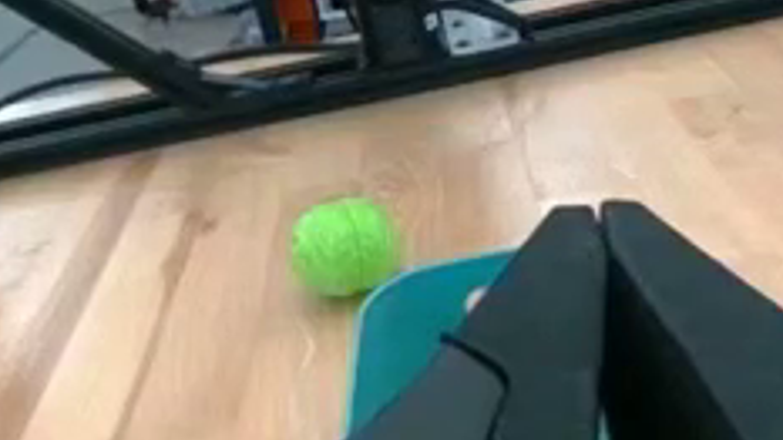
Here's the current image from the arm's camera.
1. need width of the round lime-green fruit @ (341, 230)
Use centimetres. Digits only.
4.8
